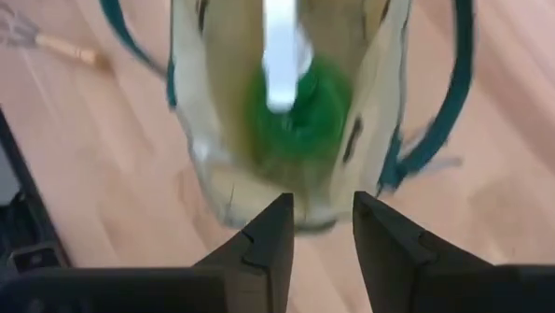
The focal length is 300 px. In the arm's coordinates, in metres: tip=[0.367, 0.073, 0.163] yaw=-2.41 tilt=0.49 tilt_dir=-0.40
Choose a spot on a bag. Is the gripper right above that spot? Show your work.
Bag: pixel (353, 14)
Where the gripper would land: (349, 188)
Offset right in the picture ≈ 0.006 m
Offset up in the picture ≈ 0.164 m
Picture right, in the arm's axes = (cos(yaw), sin(yaw)) = (cos(-2.41), sin(-2.41)) = (-0.744, -0.668)
Picture up, in the arm's axes = (-sin(yaw), cos(yaw)) = (0.668, -0.744)
Move = offset right × picture right + offset up × picture up = 0.006 × (-0.744, -0.668) + 0.164 × (0.668, -0.744) = (0.105, -0.126) m
Goal = tip + move = (0.367, 0.073) + (0.105, -0.126) = (0.472, -0.053) m
Distance to move = √(0.105² + (-0.126)²) = 0.164 m
Lined up (within 0.02 m)? 0.164 ≥ 0.02, so no
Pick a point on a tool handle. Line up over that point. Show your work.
Tool handle: pixel (48, 42)
Where the gripper would land: (349, 188)
Offset right in the picture ≈ -0.329 m
Offset up in the picture ≈ 0.161 m
Picture right, in the arm's axes = (cos(yaw), sin(yaw)) = (cos(-2.41), sin(-2.41)) = (-0.744, -0.668)
Picture up, in the arm's axes = (-sin(yaw), cos(yaw)) = (0.668, -0.744)
Move = offset right × picture right + offset up × picture up = -0.329 × (-0.744, -0.668) + 0.161 × (0.668, -0.744) = (0.352, 0.100) m
Goal = tip + move = (0.367, 0.073) + (0.352, 0.100) = (0.719, 0.173) m
Distance to move = √(0.352² + 0.100²) = 0.366 m
Already lined up (within 0.02 m)? 0.366 ≥ 0.02, so no
